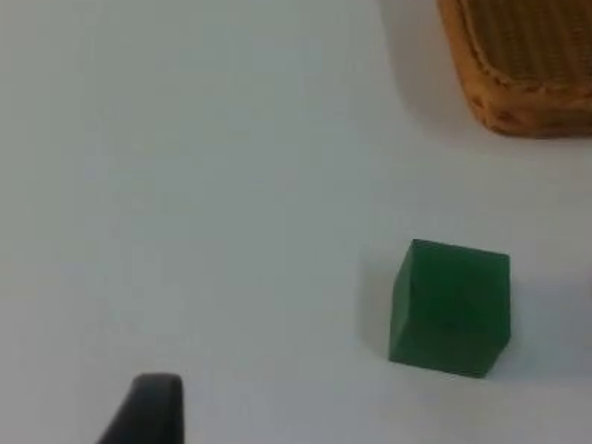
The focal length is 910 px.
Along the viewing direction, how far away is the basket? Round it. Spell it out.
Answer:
fifty-one centimetres
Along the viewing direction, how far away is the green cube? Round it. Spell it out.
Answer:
forty-five centimetres
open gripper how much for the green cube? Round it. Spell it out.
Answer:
six centimetres
